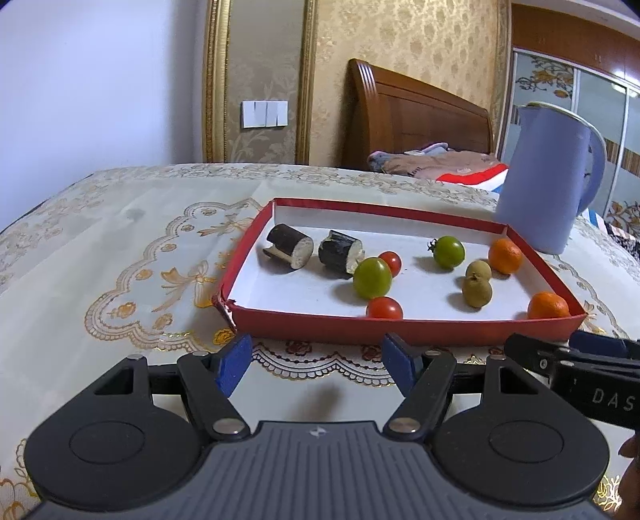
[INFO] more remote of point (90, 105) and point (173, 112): point (173, 112)
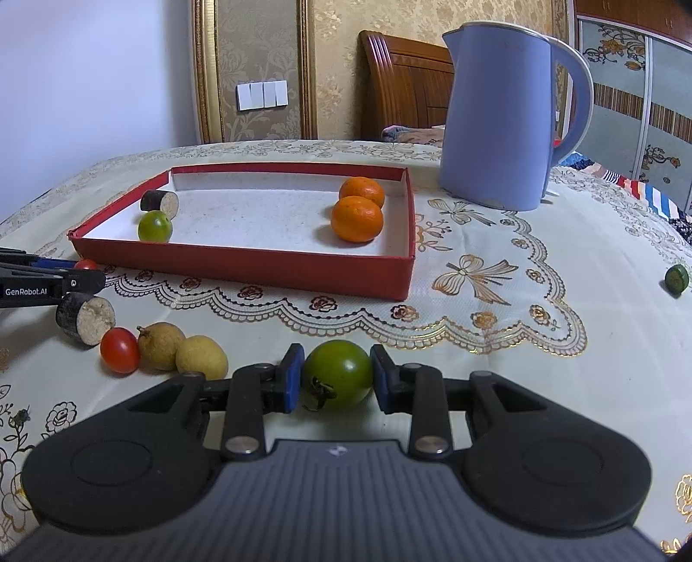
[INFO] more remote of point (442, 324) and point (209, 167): point (209, 167)
